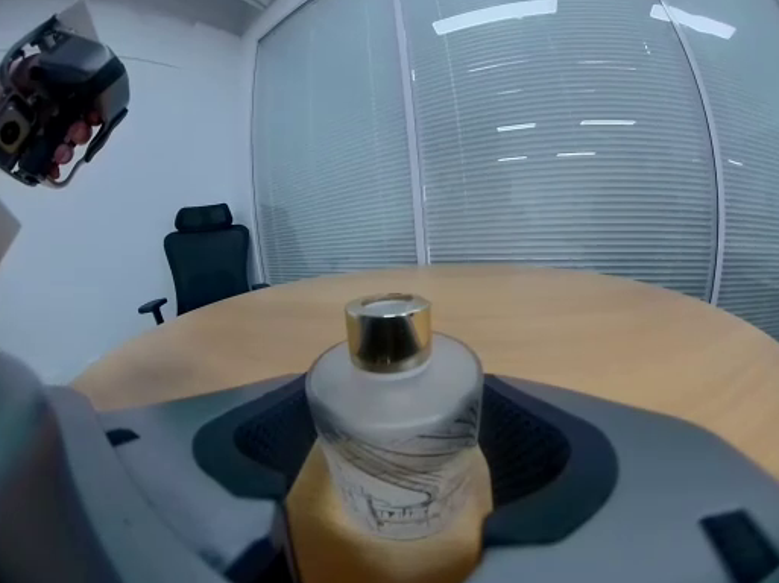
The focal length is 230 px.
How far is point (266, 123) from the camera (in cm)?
115.3
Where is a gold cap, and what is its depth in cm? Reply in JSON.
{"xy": [389, 331], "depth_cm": 6.8}
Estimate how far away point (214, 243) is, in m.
1.160
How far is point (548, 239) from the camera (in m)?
0.648
